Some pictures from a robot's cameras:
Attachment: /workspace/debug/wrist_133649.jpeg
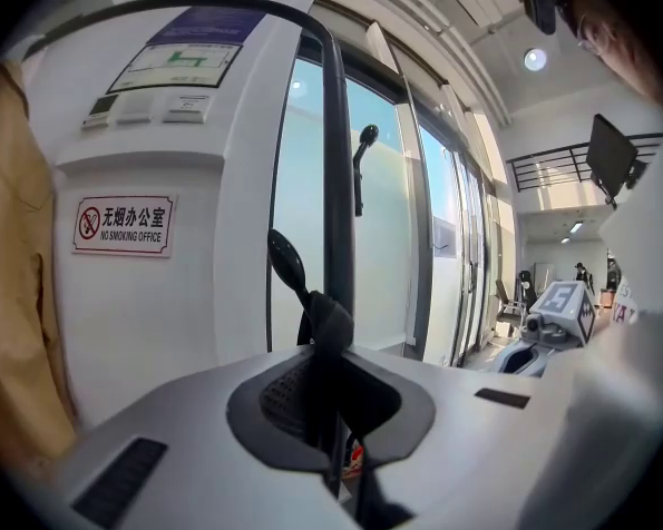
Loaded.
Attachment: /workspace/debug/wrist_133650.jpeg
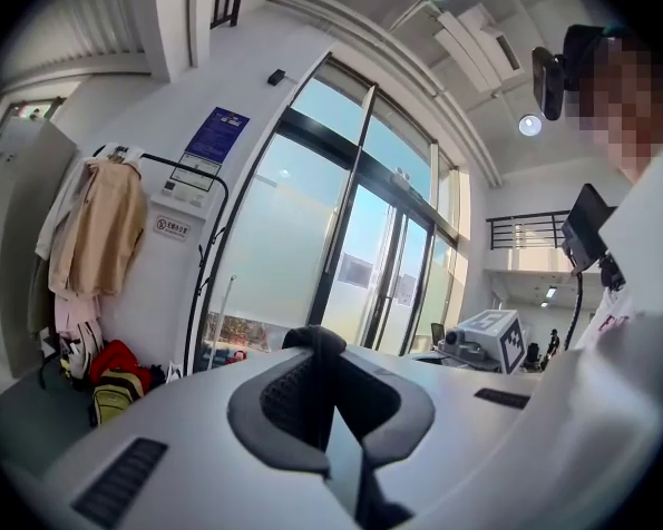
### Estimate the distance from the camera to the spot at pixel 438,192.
262.0 cm

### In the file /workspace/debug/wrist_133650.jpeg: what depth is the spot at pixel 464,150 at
276.6 cm

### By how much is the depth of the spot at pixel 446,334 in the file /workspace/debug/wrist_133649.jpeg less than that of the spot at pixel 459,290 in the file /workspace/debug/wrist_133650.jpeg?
138.8 cm

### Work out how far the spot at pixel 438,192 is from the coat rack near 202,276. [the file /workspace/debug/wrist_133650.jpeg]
349.3 cm

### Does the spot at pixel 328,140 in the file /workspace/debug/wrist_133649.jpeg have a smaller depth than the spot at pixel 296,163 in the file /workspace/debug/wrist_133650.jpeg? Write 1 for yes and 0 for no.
1

